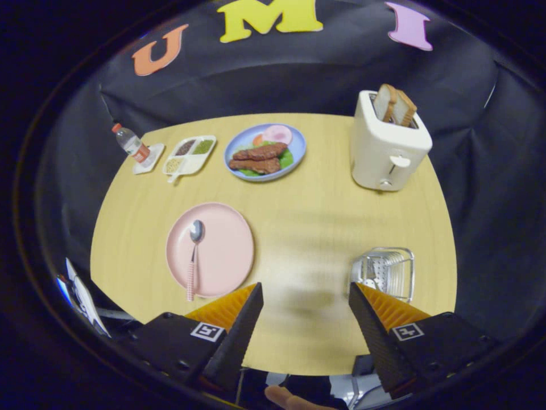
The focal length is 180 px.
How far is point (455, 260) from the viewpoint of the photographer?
222 mm

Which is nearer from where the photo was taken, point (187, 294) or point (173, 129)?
point (187, 294)

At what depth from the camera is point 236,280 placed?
301 millimetres

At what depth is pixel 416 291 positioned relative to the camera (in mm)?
224

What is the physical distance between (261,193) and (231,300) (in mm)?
308

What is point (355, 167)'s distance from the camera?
13.49 inches

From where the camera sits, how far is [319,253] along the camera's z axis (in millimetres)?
313

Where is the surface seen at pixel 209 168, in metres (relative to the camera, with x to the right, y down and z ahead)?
(-0.175, -0.109, 0.462)

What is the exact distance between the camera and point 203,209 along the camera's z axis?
14.91 inches

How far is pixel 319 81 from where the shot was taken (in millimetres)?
465

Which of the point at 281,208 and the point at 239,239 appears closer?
the point at 239,239

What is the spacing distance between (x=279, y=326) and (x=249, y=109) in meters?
0.768

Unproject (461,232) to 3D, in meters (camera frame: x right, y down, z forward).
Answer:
(0.866, 0.150, 0.498)

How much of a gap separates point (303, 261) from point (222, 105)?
694 mm

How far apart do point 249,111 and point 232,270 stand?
63.7 centimetres

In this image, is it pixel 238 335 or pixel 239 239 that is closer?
pixel 238 335

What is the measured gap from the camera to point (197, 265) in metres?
0.334

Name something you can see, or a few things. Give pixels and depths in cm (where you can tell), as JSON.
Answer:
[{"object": "wire holder", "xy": [384, 273]}, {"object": "spoon", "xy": [194, 253], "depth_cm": 34.2}]
